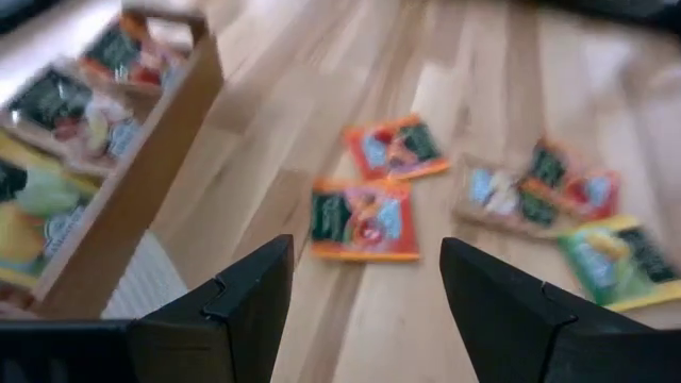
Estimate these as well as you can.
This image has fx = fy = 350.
If I flick the wooden tray at 71,292 sideways toward whichever left-or-right border of the image is closest, does it go left or right?
[1] right
[2] left
2
If the wooden tray at 71,292 were shoved to the right across the picture, would it head toward the edge or the middle?
[1] the edge
[2] the middle
2
